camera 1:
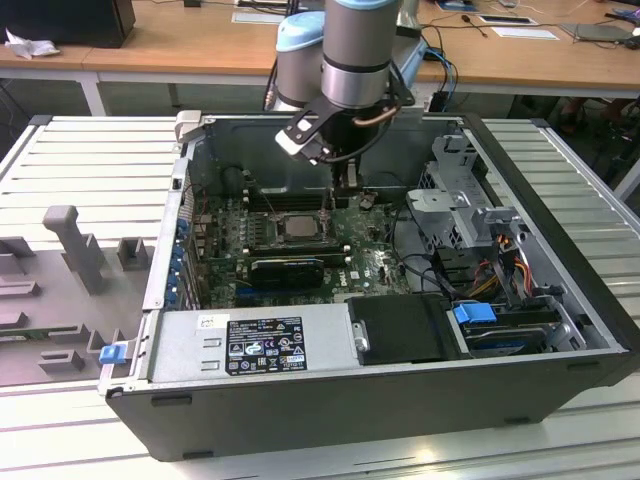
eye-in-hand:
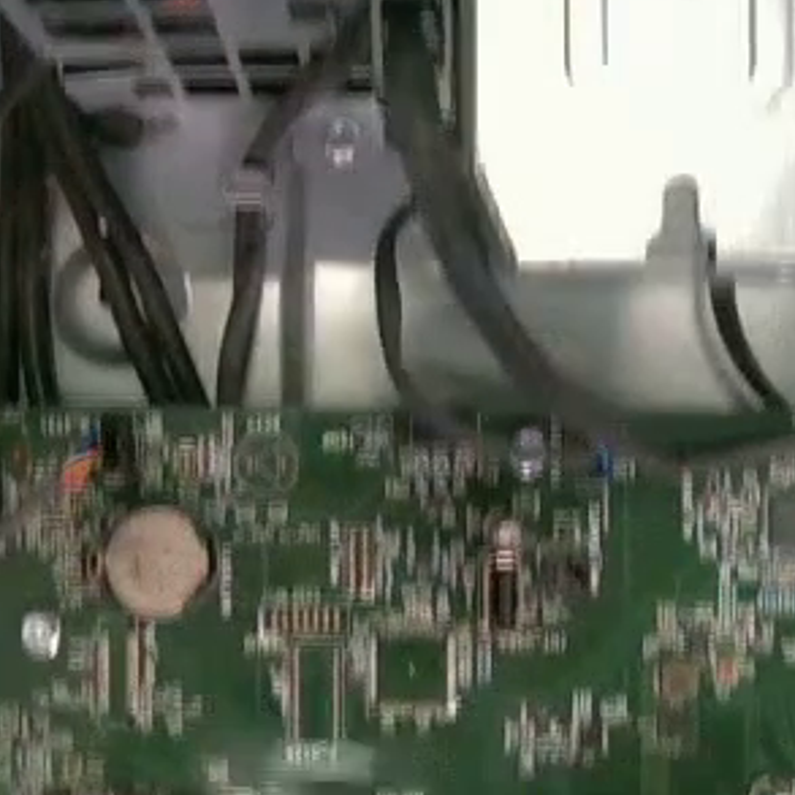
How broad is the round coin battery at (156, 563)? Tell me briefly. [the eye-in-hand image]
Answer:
Around 0.021 meters across.
